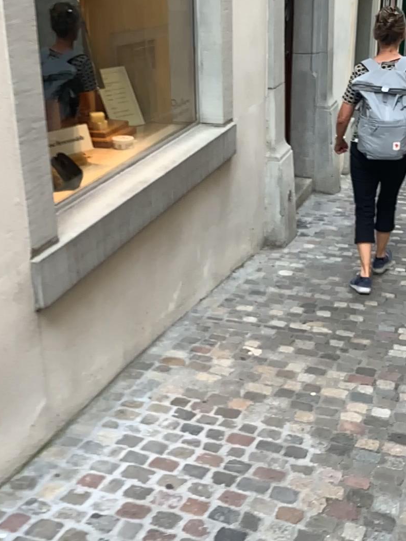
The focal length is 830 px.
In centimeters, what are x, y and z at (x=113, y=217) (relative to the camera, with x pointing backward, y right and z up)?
(-327, -35, 20)

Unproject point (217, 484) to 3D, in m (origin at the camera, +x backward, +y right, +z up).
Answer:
(-2.76, 0.05, -0.72)

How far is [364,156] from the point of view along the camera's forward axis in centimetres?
468

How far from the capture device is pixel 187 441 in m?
3.04

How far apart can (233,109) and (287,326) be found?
140 cm

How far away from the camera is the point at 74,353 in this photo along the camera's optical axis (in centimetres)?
309

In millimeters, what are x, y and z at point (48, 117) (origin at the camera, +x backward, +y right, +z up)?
(-3796, -699, 689)

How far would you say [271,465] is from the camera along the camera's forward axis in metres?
2.90

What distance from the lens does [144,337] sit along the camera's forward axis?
12.5ft

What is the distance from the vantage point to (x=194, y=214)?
4374 mm

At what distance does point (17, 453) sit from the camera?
108 inches

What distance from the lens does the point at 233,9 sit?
4.80m

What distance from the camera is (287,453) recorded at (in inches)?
118
